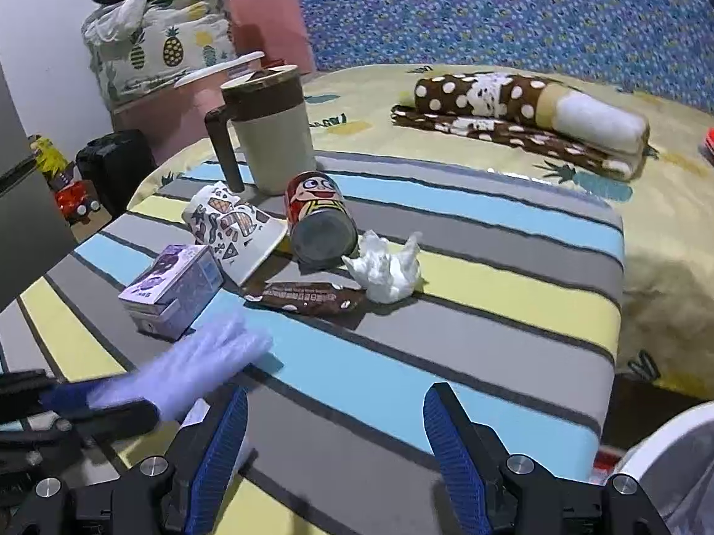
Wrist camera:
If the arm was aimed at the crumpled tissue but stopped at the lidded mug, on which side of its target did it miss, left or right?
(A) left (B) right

A

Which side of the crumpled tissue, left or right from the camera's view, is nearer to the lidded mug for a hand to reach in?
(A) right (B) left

B

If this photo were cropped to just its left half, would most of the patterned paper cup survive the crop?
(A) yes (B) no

A

